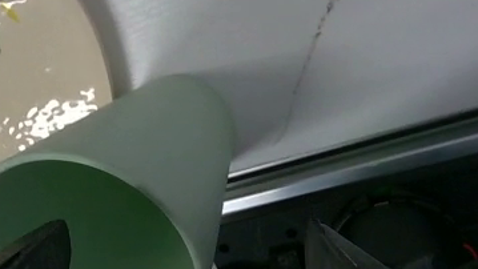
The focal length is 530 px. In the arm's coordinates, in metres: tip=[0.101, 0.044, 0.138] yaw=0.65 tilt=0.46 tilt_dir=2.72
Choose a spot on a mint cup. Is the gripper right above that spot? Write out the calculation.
Mint cup: at (132, 175)
Going straight down, the gripper lands at: (190, 223)
Offset right in the image ≈ -0.016 m
Offset up in the image ≈ 0.016 m
Image right, in the arm's axes = (cos(yaw), sin(yaw)) = (cos(0.65), sin(0.65)) = (0.796, 0.605)
Image up, in the arm's axes = (-sin(yaw), cos(yaw)) = (-0.605, 0.796)
Move = offset right · image right + offset up · image up = -0.016 · (0.796, 0.605) + 0.016 · (-0.605, 0.796) = (-0.022, 0.003) m
New position = tip + move = (0.101, 0.044) + (-0.022, 0.003) = (0.079, 0.047) m
Length of the move = √((-0.022)² + 0.003²) = 0.022 m
Lined up (within 0.02 m)? 0.022 ≥ 0.02, so no
